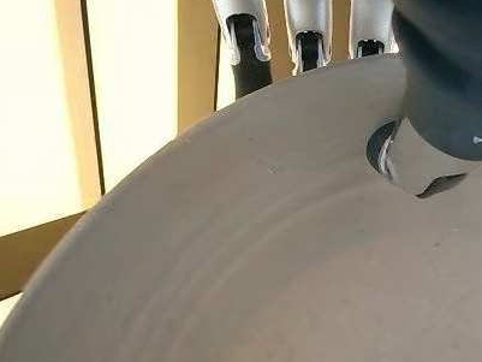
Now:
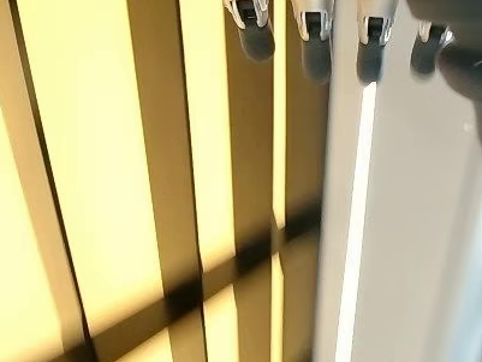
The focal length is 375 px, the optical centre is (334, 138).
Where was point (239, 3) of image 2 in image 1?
on the gripper
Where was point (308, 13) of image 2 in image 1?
on the gripper
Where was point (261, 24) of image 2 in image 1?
on the gripper
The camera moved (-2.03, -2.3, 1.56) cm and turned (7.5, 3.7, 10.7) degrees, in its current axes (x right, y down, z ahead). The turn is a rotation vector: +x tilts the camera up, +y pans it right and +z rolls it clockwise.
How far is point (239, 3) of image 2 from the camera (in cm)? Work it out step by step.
Match in image 1: it moves with the camera, so can't triangulate
Depth ≈ 14.3 cm
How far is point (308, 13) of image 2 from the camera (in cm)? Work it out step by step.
Match in image 1: it moves with the camera, so can't triangulate
Depth ≈ 16.0 cm
